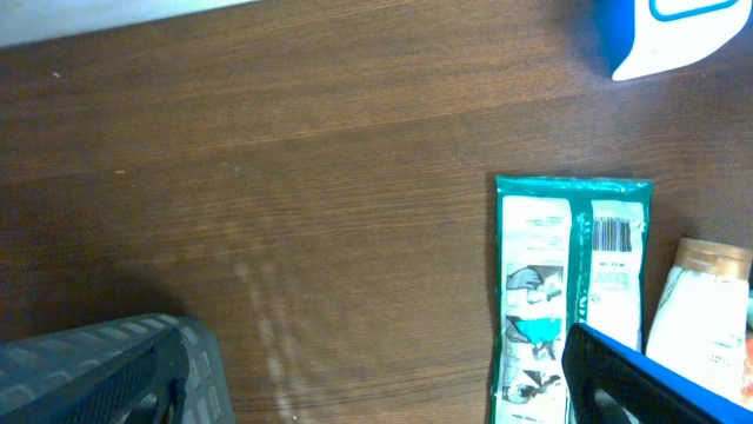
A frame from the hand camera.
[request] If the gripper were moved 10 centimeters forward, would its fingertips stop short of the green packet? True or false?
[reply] True
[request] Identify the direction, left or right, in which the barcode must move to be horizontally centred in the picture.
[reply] Left
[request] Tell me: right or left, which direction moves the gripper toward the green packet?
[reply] Right
